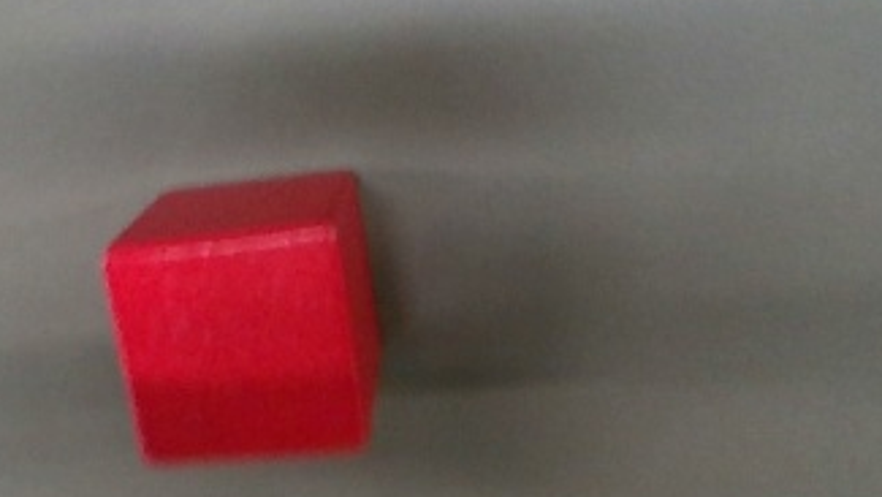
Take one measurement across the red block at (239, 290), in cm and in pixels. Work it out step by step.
True span ~ 5.8 cm
Opposite edges: (228, 187), (259, 454)
Span in the image = sqrt((259 - 228)**2 + (454 - 187)**2) = 269 px
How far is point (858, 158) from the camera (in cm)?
23.2
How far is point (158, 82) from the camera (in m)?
0.250
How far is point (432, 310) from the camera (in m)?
0.252
